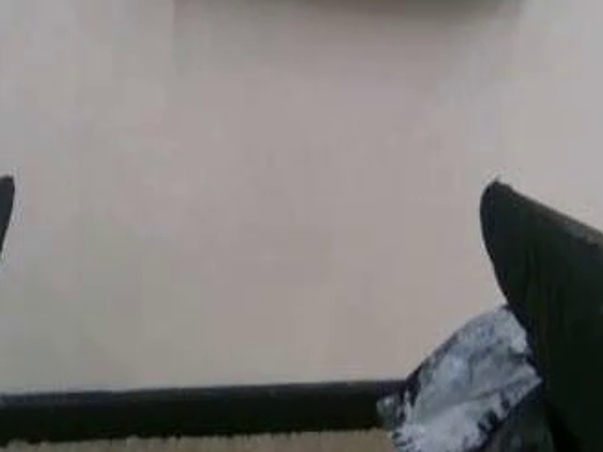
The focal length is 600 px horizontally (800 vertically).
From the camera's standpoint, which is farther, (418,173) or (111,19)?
(418,173)

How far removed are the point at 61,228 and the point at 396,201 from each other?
323mm

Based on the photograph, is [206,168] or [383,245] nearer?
[206,168]

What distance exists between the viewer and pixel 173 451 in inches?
25.48

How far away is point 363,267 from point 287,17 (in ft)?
0.741

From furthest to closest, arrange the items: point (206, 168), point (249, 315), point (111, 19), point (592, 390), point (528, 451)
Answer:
point (249, 315) → point (206, 168) → point (111, 19) → point (528, 451) → point (592, 390)

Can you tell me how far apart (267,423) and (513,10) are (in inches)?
15.93

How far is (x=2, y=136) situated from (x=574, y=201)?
568mm

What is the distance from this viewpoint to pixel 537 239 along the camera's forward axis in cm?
11.6

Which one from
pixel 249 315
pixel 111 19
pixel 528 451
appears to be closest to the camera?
pixel 528 451

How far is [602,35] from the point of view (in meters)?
0.589

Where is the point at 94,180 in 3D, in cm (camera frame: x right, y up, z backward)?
(-18.3, 3.0, -50.7)

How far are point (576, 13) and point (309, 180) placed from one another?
25.8cm

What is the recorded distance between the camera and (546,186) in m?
0.655

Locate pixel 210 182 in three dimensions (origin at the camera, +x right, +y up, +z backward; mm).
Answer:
(-84, 30, -542)

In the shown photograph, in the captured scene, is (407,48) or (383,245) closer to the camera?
(407,48)

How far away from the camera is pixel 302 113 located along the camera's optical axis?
53.8cm

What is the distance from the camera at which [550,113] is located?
0.613 metres

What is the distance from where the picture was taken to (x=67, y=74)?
459mm

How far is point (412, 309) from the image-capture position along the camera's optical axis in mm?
680

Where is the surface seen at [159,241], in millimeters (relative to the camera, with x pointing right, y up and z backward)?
(-135, -12, -553)

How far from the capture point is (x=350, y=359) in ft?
2.264

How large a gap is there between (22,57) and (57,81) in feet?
0.101
